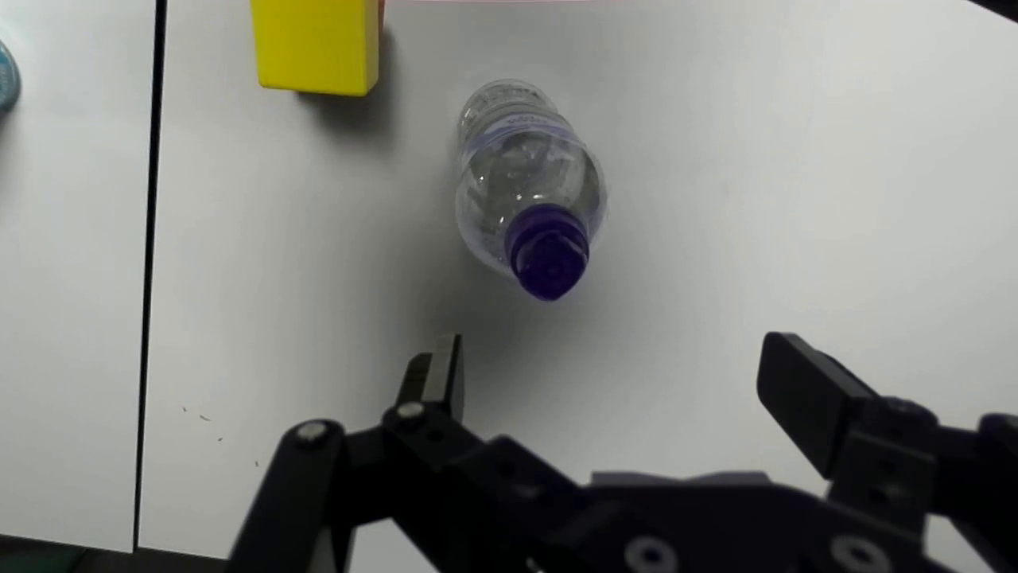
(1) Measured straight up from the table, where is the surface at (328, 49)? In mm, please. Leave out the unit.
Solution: 150
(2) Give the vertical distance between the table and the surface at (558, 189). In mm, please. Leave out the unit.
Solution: 203
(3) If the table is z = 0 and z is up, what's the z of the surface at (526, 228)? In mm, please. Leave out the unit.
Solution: 235
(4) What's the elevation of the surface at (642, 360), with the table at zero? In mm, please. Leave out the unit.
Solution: 0
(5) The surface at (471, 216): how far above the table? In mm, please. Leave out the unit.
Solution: 190
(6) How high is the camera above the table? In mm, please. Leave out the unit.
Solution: 424
